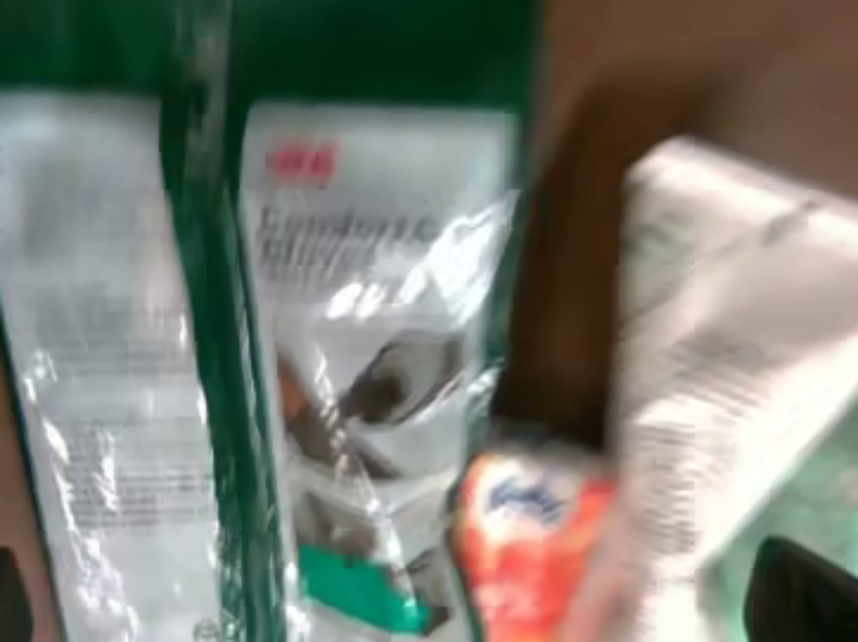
To line the hand up with the packet located at (788, 285), how far left or right, and how far up or down?

The move is 9.3 cm to the right and 0.0 cm up.

How deep is the packet located at (788, 285) relative to the fingertips, in the gripper's pointing direction?

Approx. 9.3 cm.

